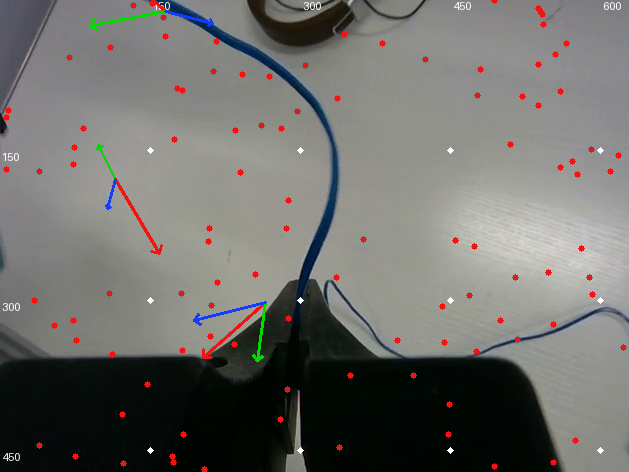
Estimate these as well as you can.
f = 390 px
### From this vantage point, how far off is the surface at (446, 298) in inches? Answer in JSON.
{"answer_in": 13}

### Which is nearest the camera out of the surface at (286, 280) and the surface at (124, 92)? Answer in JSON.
{"answer": "surface at (286, 280)"}

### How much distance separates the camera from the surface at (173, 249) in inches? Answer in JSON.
{"answer_in": 17}

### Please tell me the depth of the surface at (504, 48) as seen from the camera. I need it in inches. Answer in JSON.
{"answer_in": 14}

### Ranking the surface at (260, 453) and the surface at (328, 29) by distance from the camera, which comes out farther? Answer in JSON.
{"answer": "surface at (328, 29)"}

